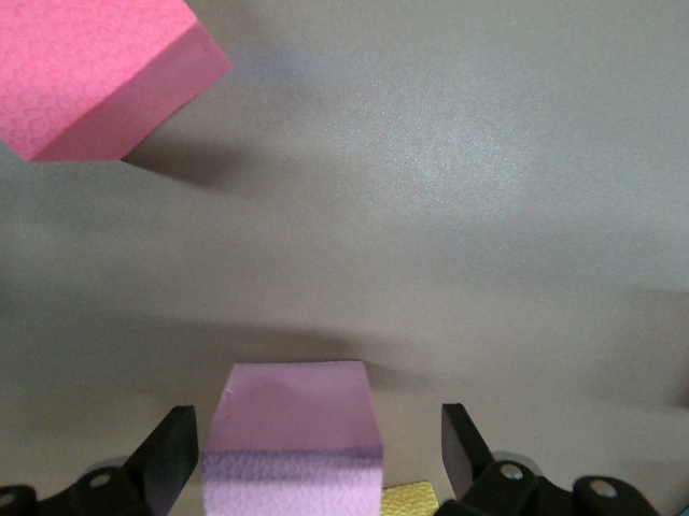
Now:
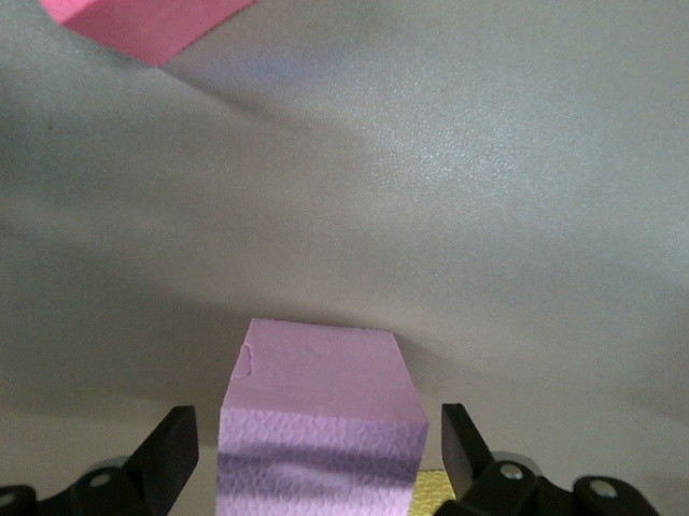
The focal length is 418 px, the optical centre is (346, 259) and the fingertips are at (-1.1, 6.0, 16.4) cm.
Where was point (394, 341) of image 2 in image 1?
[363, 369]
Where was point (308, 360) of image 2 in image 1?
[281, 399]
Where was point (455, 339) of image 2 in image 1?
[427, 346]
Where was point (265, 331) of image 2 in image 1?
[244, 375]
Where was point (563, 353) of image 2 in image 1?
[524, 355]
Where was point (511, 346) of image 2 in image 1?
[476, 352]
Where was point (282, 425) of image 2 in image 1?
[256, 461]
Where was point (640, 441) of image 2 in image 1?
[608, 431]
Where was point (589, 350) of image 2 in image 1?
[547, 351]
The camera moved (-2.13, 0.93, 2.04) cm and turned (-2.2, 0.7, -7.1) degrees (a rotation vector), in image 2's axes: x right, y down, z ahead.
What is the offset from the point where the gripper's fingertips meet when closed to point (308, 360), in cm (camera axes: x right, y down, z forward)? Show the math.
Same point in image 1: (281, 399)
Lens distortion: small
Corrected for the turn = (281, 399) rotated by (2.2, -0.7, 7.1) degrees = (261, 372)
Parallax in x = 261 - 308 = -47 px
Pixels from centre = 261 - 346 = -85 px
Depth = (focal length * move right - pixels from centre * move ahead) / parallax = (418 * (-2.13) - (-85) * 2.04) / (-47) = (-890.34 - (-173.4)) / (-47) = -716.94 / (-47) = 15.3 cm
Right of the camera = (x - centre x) * depth / focal length = (308 - 346) * 15.3 / 418 = -1.4 cm
Down from the camera = (y - centre y) * depth / focal length = (360 - 259) * 15.3 / 418 = 3.7 cm
From the fingertips = (right, down, depth) - fingertips = (-1.4, 3.7, 15.3) - (-1.1, 6.0, 16.4) = (-0.3, -2.3, -1.1) cm
Between the fingers? no
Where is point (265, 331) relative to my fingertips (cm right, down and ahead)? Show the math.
Same point in image 1: (244, 375)
Lens distortion: small
Corrected for the turn = (244, 375) rotated by (2.2, -0.7, 7.1) degrees = (227, 345)
Parallax in x = 227 - 265 = -38 px
Pixels from centre = 227 - 346 = -119 px
Depth = (focal length * move right - pixels from centre * move ahead) / parallax = (418 * (-2.13) - (-119) * 2.04) / (-38) = (-890.34 - (-242.76)) / (-38) = -647.58 / (-38) = 17.0 cm
Right of the camera = (x - centre x) * depth / focal length = (265 - 346) * 17.0 / 418 = -3.3 cm
Down from the camera = (y - centre y) * depth / focal length = (331 - 259) * 17.0 / 418 = 2.9 cm
From the fingertips = (right, down, depth) - fingertips = (-3.3, 2.9, 17.0) - (-1.1, 6.0, 16.4) = (-2.2, -3.1, 0.6) cm
Between the fingers? no
